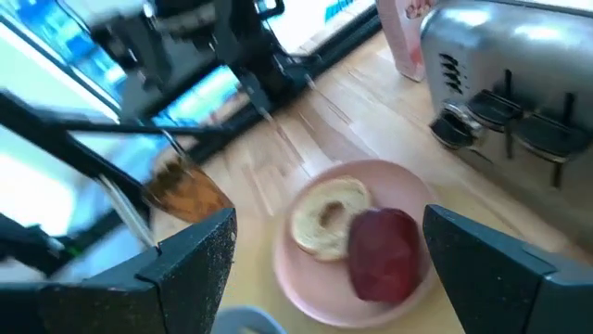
Tell me the coordinates of the bagel in the camera's frame of reference, where the axes are x forward, y left, z up, in m. (0.375, -0.033, -0.048)
